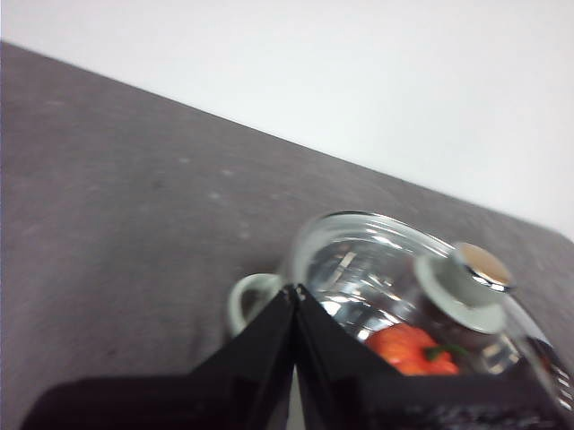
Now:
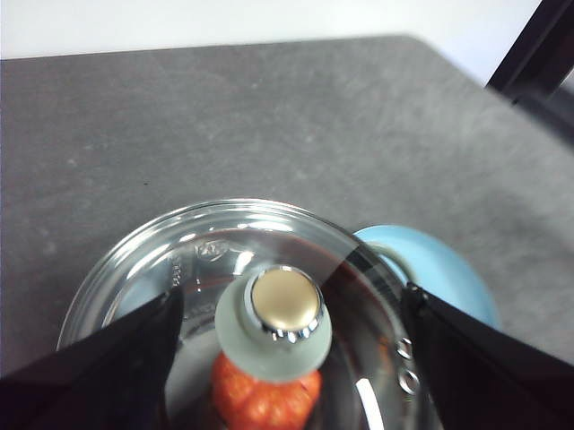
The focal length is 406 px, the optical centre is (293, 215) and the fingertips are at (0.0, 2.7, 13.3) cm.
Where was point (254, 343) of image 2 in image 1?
[449, 292]
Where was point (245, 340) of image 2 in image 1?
[441, 288]
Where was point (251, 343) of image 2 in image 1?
[447, 291]
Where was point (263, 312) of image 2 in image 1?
[470, 261]
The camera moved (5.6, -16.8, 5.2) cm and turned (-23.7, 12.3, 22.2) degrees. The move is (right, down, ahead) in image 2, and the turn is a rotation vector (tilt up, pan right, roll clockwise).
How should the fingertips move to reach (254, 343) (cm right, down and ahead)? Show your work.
In image 1: (449, 292)
Lens distortion: small
Without the rotation = (449, 292) rotated by (23.7, -12.3, -22.2) degrees = (344, 78)
Shift in y = 78 − 343 = -265 px
Pixels from centre = 78 − 215 = -137 px
Depth = (focal length × move down − pixels from centre × move ahead) ÷ shift = (406 × (-16.8) − (-137) × 5.2) ÷ (-265) = (-6820.8 − (-712.4)) ÷ (-265) = -6108.4 ÷ (-265) = 23.1 cm
Right of the camera = (x − centre x) × depth ÷ focal length = (254 − 293) × 23.1 ÷ 406 = -2.2 cm
Down from the camera = (y − centre y) × depth ÷ focal length = (343 − 215) × 23.1 ÷ 406 = 7.3 cm
Offset = (right, down, depth) − fingertips = (-2.2, 7.3, 23.1) − (0.0, 2.7, 13.3) = (-2.2, 4.6, 9.8) cm
Would the fingertips close on that exact spot? no
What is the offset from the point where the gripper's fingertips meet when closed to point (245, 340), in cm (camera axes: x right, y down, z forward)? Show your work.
In image 1: (441, 288)
Lens distortion: small
Without the rotation = (441, 288) rotated by (23.7, -12.3, -22.2) degrees = (336, 77)
Shift in y = 77 − 340 = -263 px
Pixels from centre = 77 − 215 = -138 px
Depth = (focal length × move down − pixels from centre × move ahead) ÷ shift = (406 × (-16.8) − (-138) × 5.2) ÷ (-263) = (-6820.8 − (-717.6)) ÷ (-263) = -6103.2 ÷ (-263) = 23.2 cm
Right of the camera = (x − centre x) × depth ÷ focal length = (245 − 293) × 23.2 ÷ 406 = -2.7 cm
Down from the camera = (y − centre y) × depth ÷ focal length = (340 − 215) × 23.2 ÷ 406 = 7.1 cm
Offset = (right, down, depth) − fingertips = (-2.7, 7.1, 23.2) − (0.0, 2.7, 13.3) = (-2.7, 4.4, 9.9) cm
Would the fingertips close on that exact spot? no
